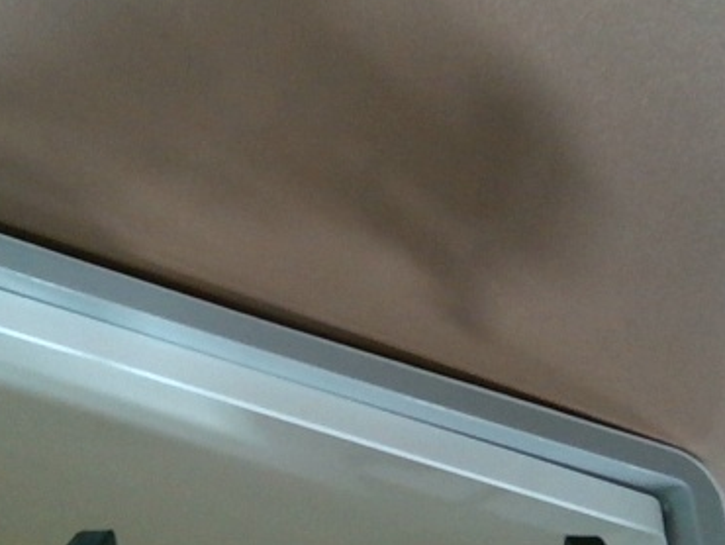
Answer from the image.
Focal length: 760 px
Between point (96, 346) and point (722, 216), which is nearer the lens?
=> Point (722, 216)
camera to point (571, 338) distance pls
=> 199mm
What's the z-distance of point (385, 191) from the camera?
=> 181mm
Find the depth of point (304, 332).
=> 218mm
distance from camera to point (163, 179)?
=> 192mm
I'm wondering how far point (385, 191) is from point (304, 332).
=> 57mm
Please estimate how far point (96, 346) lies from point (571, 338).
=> 123mm
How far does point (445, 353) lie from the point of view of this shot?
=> 212mm
